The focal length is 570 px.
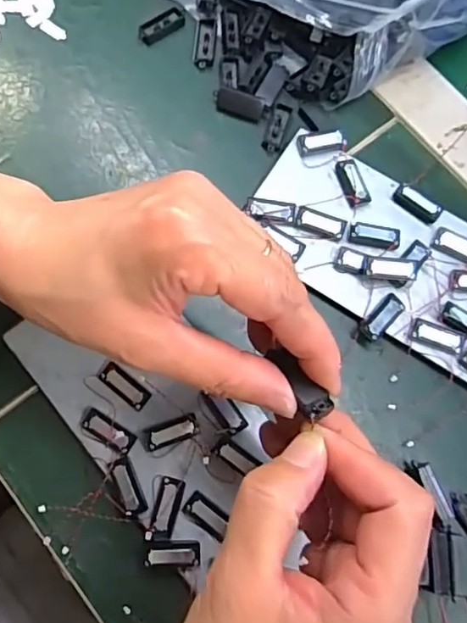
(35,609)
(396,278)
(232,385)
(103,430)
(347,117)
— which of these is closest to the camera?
(232,385)

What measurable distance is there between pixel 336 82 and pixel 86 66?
5.86 inches

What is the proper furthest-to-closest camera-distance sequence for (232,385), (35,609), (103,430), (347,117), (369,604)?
(35,609) → (347,117) → (103,430) → (232,385) → (369,604)

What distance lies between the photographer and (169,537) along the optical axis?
27.2 centimetres

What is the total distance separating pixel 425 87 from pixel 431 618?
0.293 m

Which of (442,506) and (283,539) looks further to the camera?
(442,506)

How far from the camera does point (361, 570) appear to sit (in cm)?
18.5

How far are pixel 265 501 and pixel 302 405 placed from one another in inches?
1.52

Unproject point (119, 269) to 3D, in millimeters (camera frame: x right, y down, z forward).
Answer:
(-39, -14, 191)

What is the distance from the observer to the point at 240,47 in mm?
349

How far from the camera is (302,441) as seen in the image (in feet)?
0.685

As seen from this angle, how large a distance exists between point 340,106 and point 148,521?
256mm

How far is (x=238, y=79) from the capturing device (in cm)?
34.8

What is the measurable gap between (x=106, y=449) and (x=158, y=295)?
0.118 meters

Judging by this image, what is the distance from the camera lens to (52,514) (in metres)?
0.268

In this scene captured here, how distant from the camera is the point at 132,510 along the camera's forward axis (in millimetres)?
270

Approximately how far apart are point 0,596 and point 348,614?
322mm

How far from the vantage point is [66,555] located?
0.270m

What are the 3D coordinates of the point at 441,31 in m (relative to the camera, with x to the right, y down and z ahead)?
(0.117, -0.159, 0.341)

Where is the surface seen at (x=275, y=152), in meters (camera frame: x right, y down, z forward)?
(0.024, -0.092, 0.337)

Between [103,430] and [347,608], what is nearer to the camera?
[347,608]

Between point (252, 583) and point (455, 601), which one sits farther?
point (455, 601)

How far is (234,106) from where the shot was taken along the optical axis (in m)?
0.339
